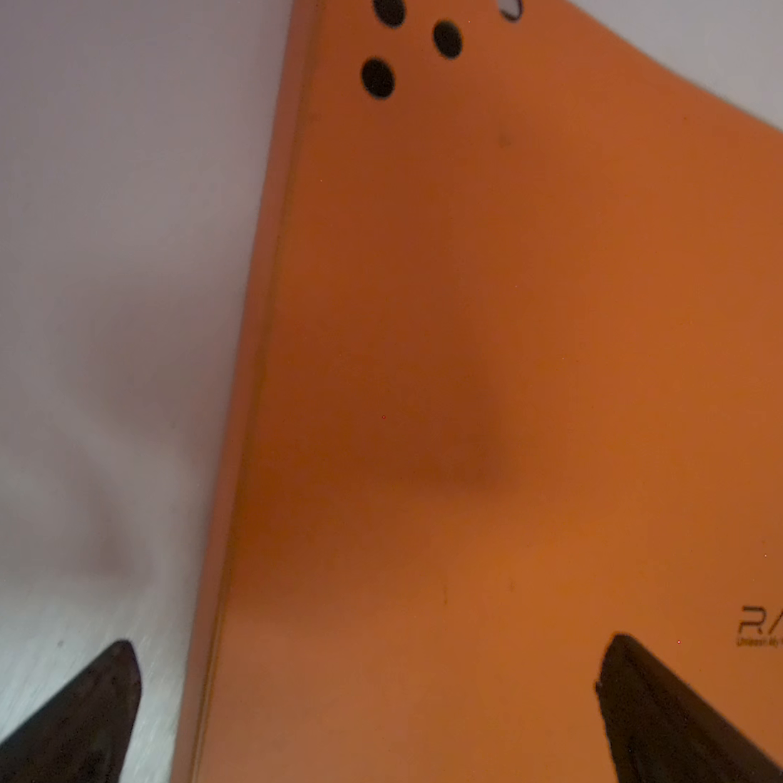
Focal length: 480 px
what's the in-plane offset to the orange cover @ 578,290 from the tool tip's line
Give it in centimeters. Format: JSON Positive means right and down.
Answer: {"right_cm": 6.1, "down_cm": -5.2}
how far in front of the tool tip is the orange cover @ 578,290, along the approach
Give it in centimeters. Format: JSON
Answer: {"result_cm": 7.0}
